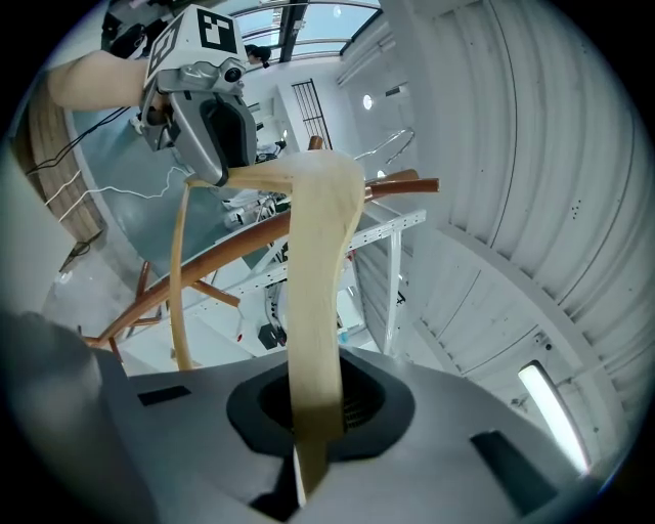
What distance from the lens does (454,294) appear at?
1.52 meters

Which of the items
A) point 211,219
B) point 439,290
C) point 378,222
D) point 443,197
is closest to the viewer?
point 378,222

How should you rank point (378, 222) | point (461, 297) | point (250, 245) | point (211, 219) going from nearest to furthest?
1. point (250, 245)
2. point (378, 222)
3. point (461, 297)
4. point (211, 219)

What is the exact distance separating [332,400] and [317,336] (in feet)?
0.12

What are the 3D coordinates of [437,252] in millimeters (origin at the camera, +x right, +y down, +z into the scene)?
(1297, -149, 1582)

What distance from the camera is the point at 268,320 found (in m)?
1.05

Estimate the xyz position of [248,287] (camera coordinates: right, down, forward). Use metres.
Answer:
(-0.278, 0.078, 0.508)

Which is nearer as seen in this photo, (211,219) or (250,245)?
(250,245)

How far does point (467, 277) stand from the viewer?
127.0 cm

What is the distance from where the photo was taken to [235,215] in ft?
8.52

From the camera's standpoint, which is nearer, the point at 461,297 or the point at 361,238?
the point at 361,238

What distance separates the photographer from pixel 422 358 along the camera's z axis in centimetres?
289.1

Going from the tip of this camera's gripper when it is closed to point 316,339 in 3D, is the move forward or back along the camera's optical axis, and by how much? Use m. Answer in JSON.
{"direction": "back", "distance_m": 0.036}

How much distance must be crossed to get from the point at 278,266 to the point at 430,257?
1923 millimetres

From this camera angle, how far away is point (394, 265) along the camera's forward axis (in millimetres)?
674

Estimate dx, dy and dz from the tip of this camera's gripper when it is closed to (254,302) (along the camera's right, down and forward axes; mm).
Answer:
(-488, 203, 874)

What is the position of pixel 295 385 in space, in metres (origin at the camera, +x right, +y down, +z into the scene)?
(-0.015, 0.058, 0.063)

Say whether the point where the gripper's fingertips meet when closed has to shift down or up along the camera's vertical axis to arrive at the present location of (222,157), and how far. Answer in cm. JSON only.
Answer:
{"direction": "up", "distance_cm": 14.6}

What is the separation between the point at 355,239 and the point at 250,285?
1.325 feet

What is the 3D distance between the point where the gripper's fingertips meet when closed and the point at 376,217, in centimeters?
67.0

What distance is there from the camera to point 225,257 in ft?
0.64

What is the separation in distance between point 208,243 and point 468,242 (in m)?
3.03

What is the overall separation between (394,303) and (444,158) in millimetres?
1240

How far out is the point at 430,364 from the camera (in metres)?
2.58

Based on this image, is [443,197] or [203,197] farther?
[203,197]

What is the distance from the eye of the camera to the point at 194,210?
1.76 meters

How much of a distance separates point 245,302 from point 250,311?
6.5cm
